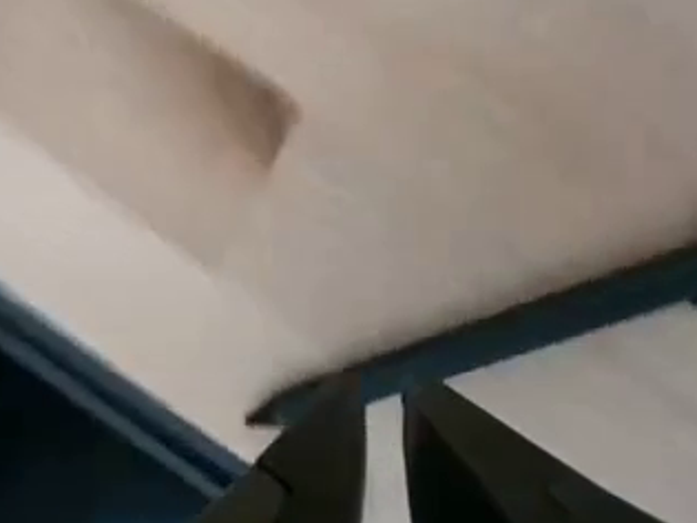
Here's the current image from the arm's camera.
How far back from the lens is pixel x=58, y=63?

Around 6.4 inches.

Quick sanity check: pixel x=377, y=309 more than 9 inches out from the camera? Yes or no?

no

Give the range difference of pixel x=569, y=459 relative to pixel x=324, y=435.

About 3.2 inches.

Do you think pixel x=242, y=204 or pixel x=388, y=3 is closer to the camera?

Closer: pixel x=388, y=3

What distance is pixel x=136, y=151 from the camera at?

That's 6.5 inches.

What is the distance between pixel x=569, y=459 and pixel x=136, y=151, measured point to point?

I get 4.8 inches.

